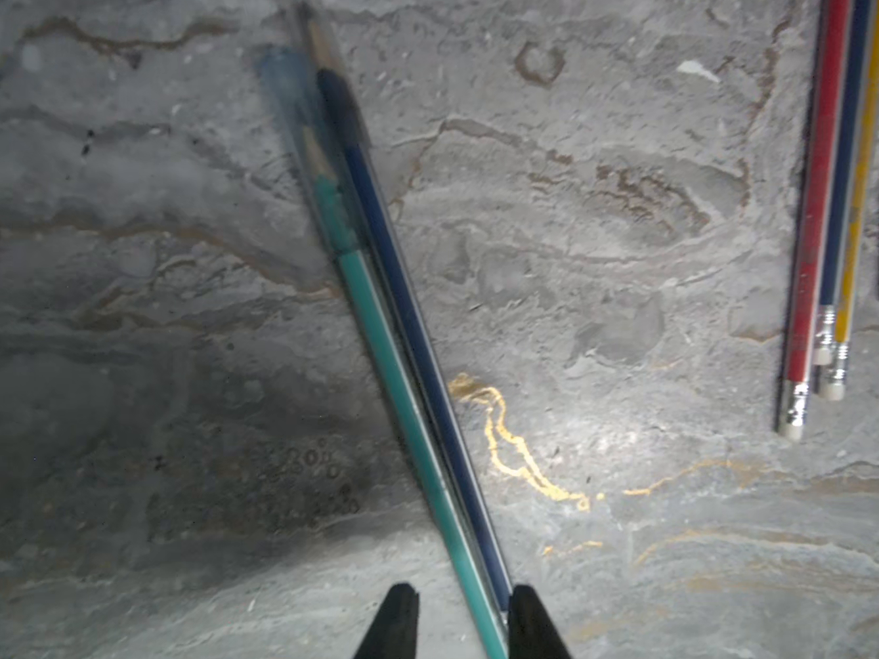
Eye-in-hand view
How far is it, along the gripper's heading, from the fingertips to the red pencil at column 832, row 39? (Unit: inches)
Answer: 4.2
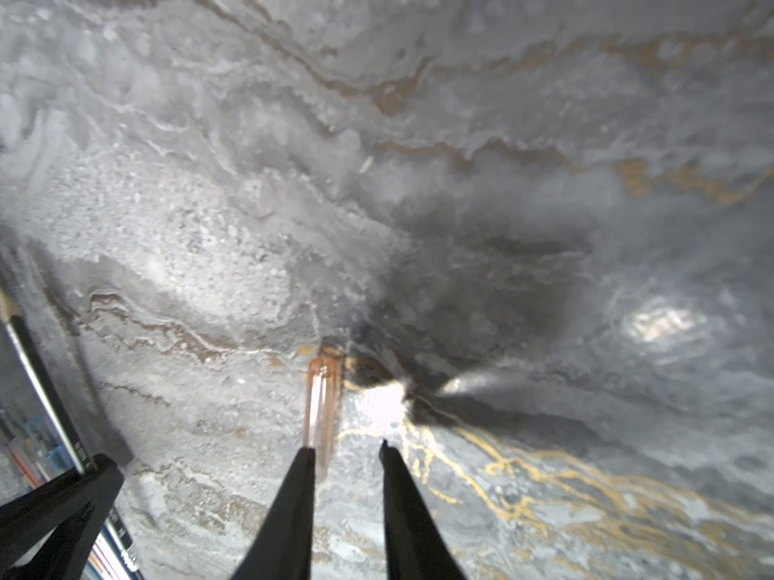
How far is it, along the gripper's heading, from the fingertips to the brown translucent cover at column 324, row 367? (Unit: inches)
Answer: 0.9
